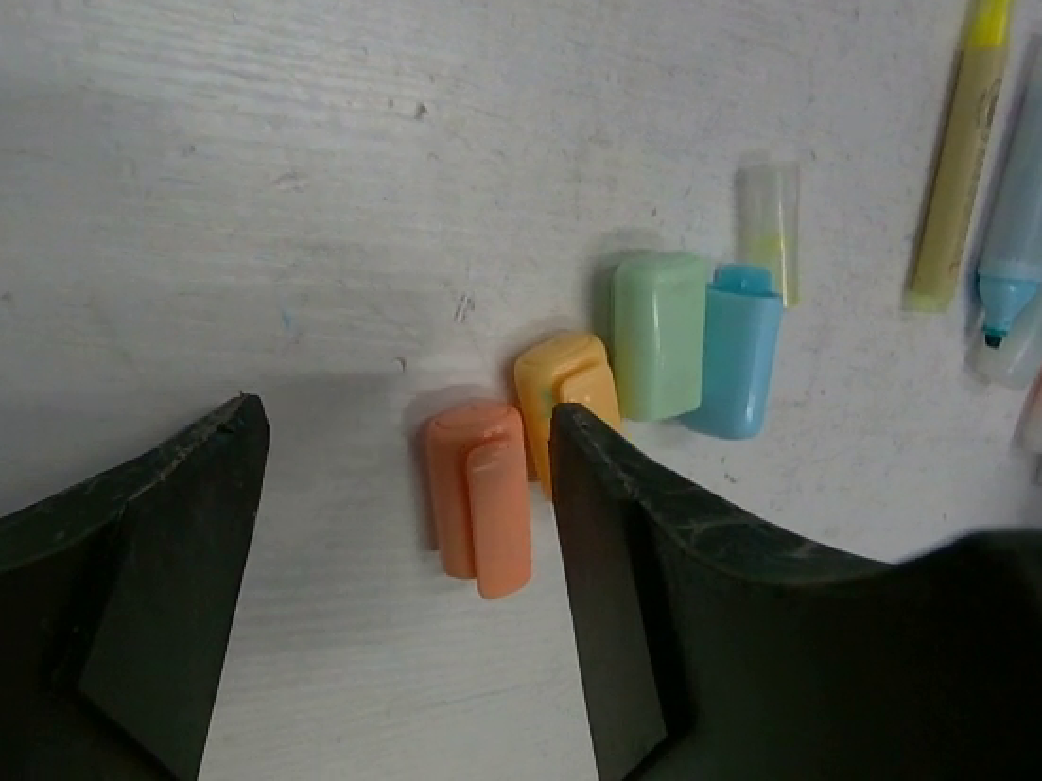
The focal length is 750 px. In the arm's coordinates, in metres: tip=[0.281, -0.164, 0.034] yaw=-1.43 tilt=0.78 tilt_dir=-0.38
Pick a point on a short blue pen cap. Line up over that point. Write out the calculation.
Short blue pen cap: pixel (742, 299)
Spot straight below the gripper: (366, 388)
Error right in the picture ≈ 0.093 m
Error up in the picture ≈ 0.016 m
Picture right, in the arm's axes = (cos(yaw), sin(yaw)) = (cos(-1.43), sin(-1.43)) = (0.140, -0.990)
Picture up, in the arm's axes = (-sin(yaw), cos(yaw)) = (0.990, 0.140)
Move = error right · picture right + error up · picture up = 0.093 · (0.140, -0.990) + 0.016 · (0.990, 0.140) = (0.029, -0.090) m
New position = tip + move = (0.281, -0.164) + (0.029, -0.090) = (0.310, -0.254) m
Length of the move = √(0.029² + (-0.090)²) = 0.095 m
Lined up before the move (within 0.02 m)? 0.095 ≥ 0.02, so no
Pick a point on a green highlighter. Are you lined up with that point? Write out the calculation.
Green highlighter: pixel (659, 294)
Spot straight below the gripper: (366, 388)
Error right in the picture ≈ 0.066 m
Error up in the picture ≈ 0.020 m
Picture right, in the arm's axes = (cos(yaw), sin(yaw)) = (cos(-1.43), sin(-1.43)) = (0.140, -0.990)
Picture up, in the arm's axes = (-sin(yaw), cos(yaw)) = (0.990, 0.140)
Move = error right · picture right + error up · picture up = 0.066 · (0.140, -0.990) + 0.020 · (0.990, 0.140) = (0.029, -0.063) m
New position = tip + move = (0.281, -0.164) + (0.029, -0.063) = (0.310, -0.227) m
Length of the move = √(0.029² + (-0.063)²) = 0.069 m
Lined up (within 0.02 m)? 0.069 ≥ 0.02, so no
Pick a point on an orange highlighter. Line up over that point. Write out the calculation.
Orange highlighter: pixel (566, 369)
Spot straight below the gripper: (366, 388)
Error right in the picture ≈ 0.044 m
Error up in the picture ≈ 0.003 m
Picture right, in the arm's axes = (cos(yaw), sin(yaw)) = (cos(-1.43), sin(-1.43)) = (0.140, -0.990)
Picture up, in the arm's axes = (-sin(yaw), cos(yaw)) = (0.990, 0.140)
Move = error right · picture right + error up · picture up = 0.044 · (0.140, -0.990) + 0.003 · (0.990, 0.140) = (0.009, -0.043) m
New position = tip + move = (0.281, -0.164) + (0.009, -0.043) = (0.290, -0.207) m
Length of the move = √(0.009² + (-0.043)²) = 0.044 m
Lined up before the move (within 0.02 m)? 0.044 ≥ 0.02, so no
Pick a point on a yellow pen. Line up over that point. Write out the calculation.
Yellow pen: pixel (986, 48)
Spot straight below the gripper: (366, 388)
Error right in the picture ≈ 0.191 m
Error up in the picture ≈ 0.084 m
Picture right, in the arm's axes = (cos(yaw), sin(yaw)) = (cos(-1.43), sin(-1.43)) = (0.140, -0.990)
Picture up, in the arm's axes = (-sin(yaw), cos(yaw)) = (0.990, 0.140)
Move = error right · picture right + error up · picture up = 0.191 · (0.140, -0.990) + 0.084 · (0.990, 0.140) = (0.110, -0.177) m
New position = tip + move = (0.281, -0.164) + (0.110, -0.177) = (0.391, -0.341) m
Length of the move = √(0.110² + (-0.177)²) = 0.208 m
Lined up before the move (within 0.02 m)? 0.208 ≥ 0.02, so no
